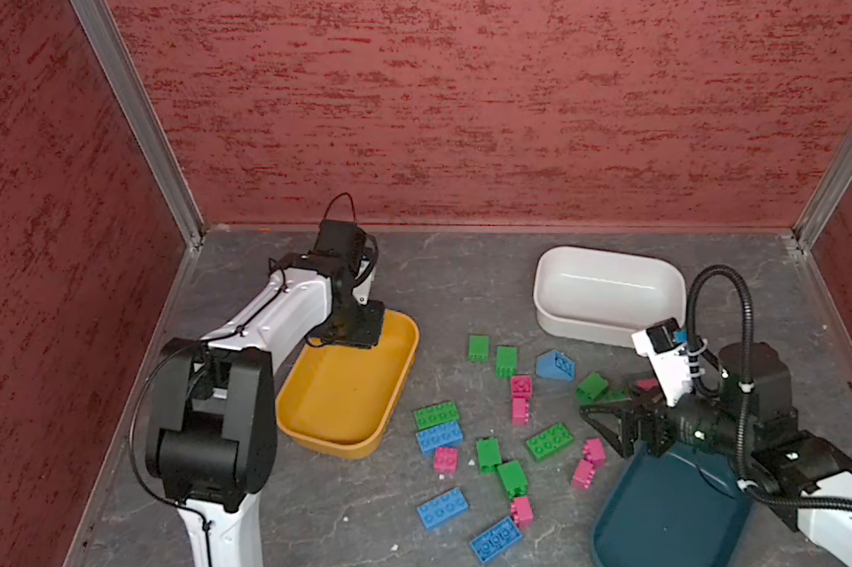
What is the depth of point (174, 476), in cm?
54.6
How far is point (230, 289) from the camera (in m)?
1.155
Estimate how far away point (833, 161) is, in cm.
116.1
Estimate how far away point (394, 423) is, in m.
0.977
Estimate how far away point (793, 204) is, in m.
1.247
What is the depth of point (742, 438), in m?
0.627
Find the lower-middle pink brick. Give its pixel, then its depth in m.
(521, 400), 0.976 m
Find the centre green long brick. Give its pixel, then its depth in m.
(554, 437), 0.946 m
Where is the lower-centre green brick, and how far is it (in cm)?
(514, 485), 88.8 cm
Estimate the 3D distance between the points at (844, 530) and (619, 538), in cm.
37.1
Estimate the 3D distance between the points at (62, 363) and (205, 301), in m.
0.287
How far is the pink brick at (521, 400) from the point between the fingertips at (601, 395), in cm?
19.2
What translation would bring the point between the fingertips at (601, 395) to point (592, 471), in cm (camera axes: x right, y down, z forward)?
0.7, 12.3, 9.6
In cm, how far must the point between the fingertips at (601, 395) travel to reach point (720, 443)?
16.5
